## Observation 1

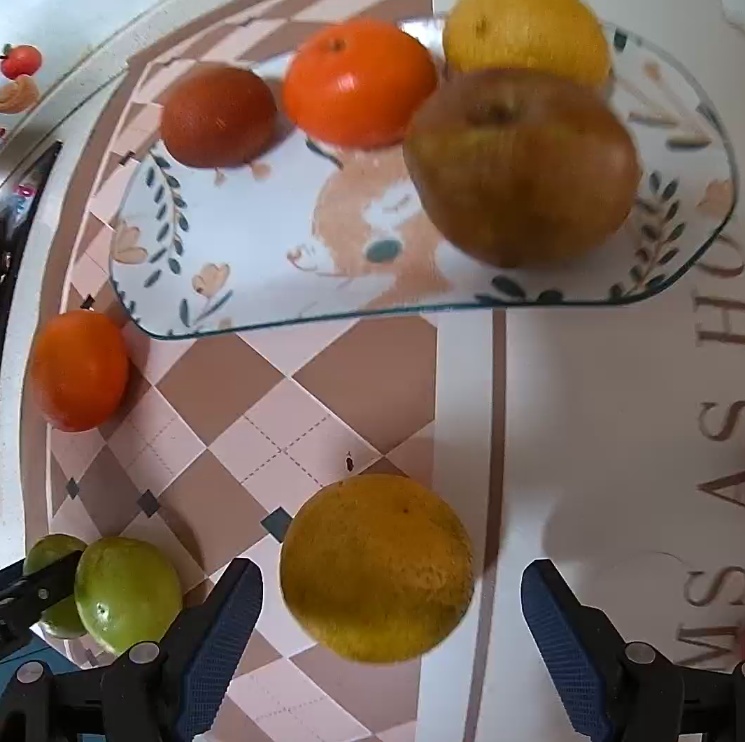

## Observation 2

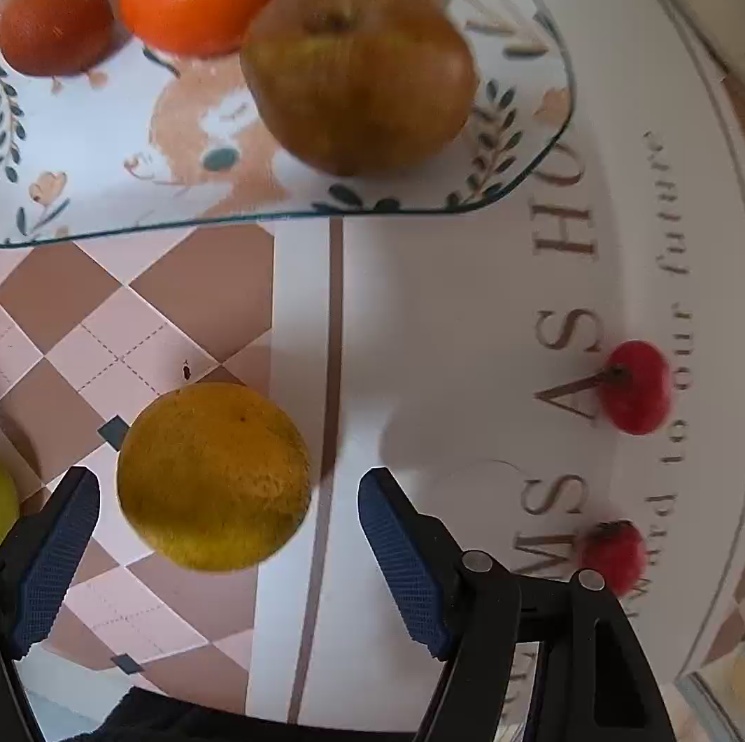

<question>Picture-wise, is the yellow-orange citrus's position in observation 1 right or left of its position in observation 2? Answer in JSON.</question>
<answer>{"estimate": "right"}</answer>
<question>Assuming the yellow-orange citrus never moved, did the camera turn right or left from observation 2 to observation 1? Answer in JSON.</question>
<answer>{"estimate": "left"}</answer>
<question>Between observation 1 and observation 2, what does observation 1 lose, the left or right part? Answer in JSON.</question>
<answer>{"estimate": "right"}</answer>
